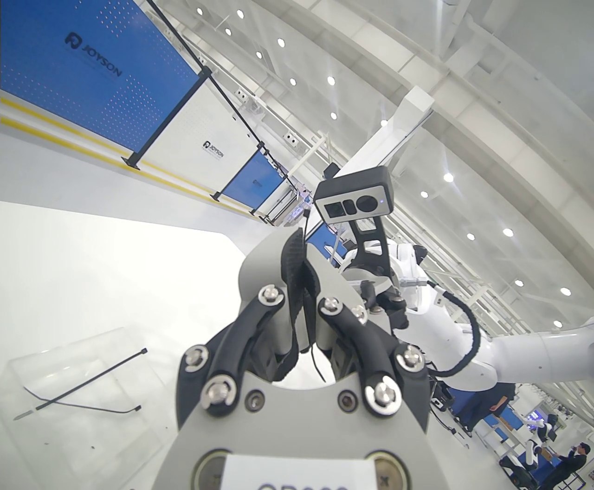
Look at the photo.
Compared with the spot at (x=86, y=183), is the spot at (x=466, y=242) closer to the camera? Return a boolean. -> false
From the camera's point of view, which is nearer: the spot at (x=163, y=377) or the spot at (x=500, y=280)? -> the spot at (x=163, y=377)
What's the depth of the spot at (x=204, y=153) in this frame? -> 262 cm
